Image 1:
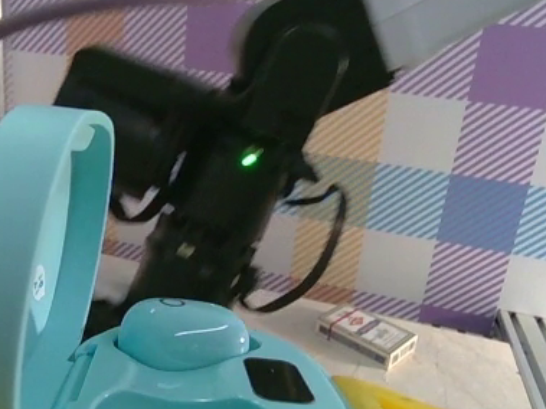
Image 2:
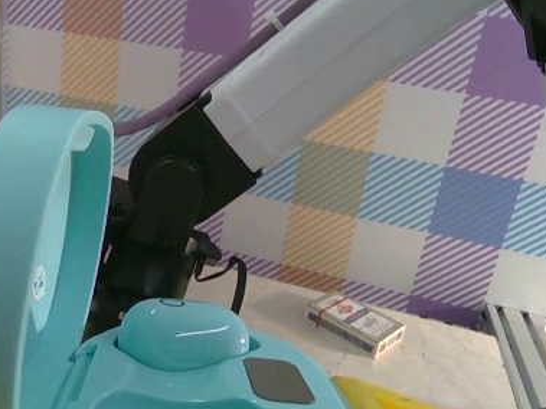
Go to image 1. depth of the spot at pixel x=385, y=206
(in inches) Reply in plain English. Relative to the camera, the spot at pixel x=385, y=206 sits at a depth of 29.2 inches.
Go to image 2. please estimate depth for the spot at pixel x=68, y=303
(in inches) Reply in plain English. Relative to the camera, the spot at pixel x=68, y=303 sits at a depth of 3.6 inches.
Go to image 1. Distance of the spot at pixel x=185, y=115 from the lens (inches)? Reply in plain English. The spot at pixel x=185, y=115 sits 10.8 inches from the camera.
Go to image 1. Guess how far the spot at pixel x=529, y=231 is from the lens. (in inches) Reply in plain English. The range from the camera to the spot at pixel x=529, y=231 is 28.3 inches.
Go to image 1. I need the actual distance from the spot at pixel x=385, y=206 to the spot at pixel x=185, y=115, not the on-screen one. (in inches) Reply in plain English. The 3D distance between the spot at pixel x=385, y=206 and the spot at pixel x=185, y=115 comes to 19.9 inches.
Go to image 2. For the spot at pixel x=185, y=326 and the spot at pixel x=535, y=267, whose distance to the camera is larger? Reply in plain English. Checking the spot at pixel x=185, y=326 against the spot at pixel x=535, y=267, the farther from the camera turns out to be the spot at pixel x=535, y=267.
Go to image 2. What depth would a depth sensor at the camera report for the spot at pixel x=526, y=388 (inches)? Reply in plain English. The range from the camera to the spot at pixel x=526, y=388 is 23.1 inches.
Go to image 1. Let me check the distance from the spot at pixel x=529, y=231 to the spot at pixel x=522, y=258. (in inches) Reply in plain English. Taking depth into account, the spot at pixel x=529, y=231 and the spot at pixel x=522, y=258 are 1.4 inches apart.
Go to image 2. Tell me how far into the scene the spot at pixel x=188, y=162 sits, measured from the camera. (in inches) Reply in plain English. Seen from the camera, the spot at pixel x=188, y=162 lies at a depth of 12.1 inches.
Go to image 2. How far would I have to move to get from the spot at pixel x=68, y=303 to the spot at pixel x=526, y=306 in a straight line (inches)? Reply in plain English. The spot at pixel x=68, y=303 and the spot at pixel x=526, y=306 sit about 29.5 inches from each other.
